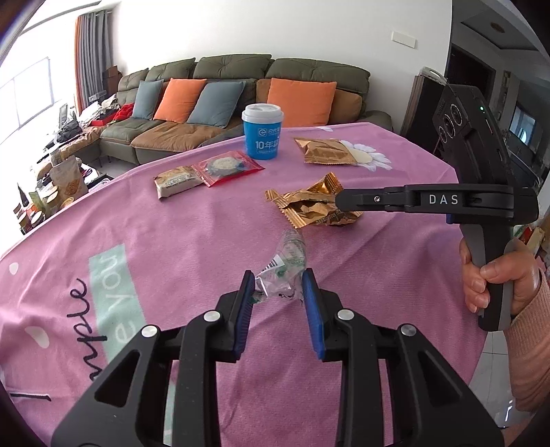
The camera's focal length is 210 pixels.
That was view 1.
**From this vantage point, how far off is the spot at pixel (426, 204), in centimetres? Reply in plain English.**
Its depth is about 9.4 cm.

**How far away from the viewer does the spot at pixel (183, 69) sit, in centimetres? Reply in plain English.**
Around 133.4 cm.

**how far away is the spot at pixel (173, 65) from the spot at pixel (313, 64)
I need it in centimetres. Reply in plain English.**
Roughly 128.6 cm.

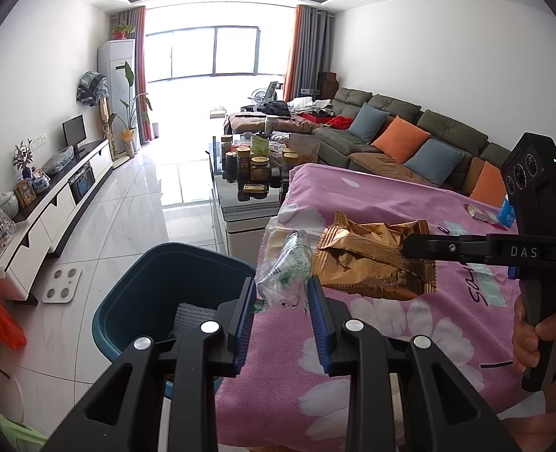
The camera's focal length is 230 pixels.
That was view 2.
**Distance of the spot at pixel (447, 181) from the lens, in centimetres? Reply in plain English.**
Roughly 125.5 cm.

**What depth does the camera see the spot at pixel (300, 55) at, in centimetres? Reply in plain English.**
Its depth is about 274.1 cm.

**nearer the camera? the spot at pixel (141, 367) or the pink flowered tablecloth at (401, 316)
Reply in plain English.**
The spot at pixel (141, 367), by the look of it.

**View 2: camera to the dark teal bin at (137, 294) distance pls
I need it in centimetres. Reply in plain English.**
27.9 cm from the camera.

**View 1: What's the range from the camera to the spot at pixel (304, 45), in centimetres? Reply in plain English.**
About 105.5 cm.

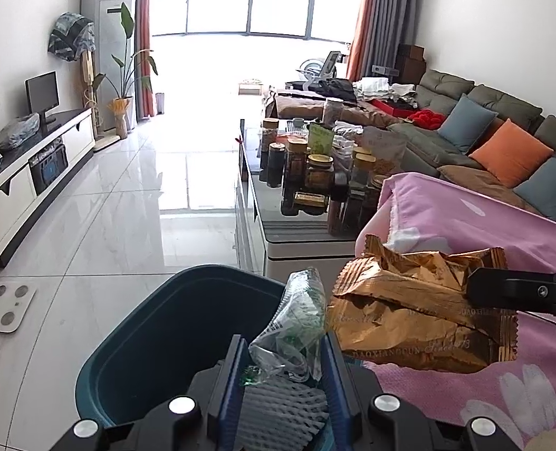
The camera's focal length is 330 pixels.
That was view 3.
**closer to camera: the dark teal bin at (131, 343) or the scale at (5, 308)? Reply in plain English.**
The dark teal bin, I think.

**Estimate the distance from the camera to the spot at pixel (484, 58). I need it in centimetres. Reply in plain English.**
The depth is 202.6 cm.

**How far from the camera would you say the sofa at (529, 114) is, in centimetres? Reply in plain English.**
I'd say 151.4 cm.

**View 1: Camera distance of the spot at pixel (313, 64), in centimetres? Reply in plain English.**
It's about 104.0 cm away.

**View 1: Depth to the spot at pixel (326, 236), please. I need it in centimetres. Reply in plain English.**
Somewhere near 18.6 cm.

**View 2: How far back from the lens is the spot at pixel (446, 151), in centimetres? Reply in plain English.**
About 122.1 cm.

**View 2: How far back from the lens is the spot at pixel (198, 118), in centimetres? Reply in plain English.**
The camera is 387.4 cm from the spot at pixel (198, 118).

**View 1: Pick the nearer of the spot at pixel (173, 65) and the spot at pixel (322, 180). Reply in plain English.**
The spot at pixel (322, 180) is nearer the lens.

